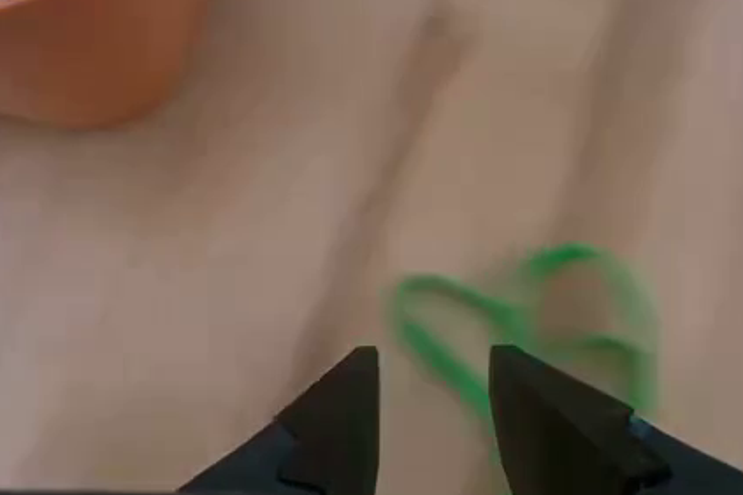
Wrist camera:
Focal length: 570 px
Q1. How far is the orange basket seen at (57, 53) from me, looking through this camera? No need to be exact.
A1. About 90 millimeters.

Q2. the move, not forward, that aims the claw at the orange basket? No need to be exact.
A2. 62 millimeters to the left and 59 millimeters up.

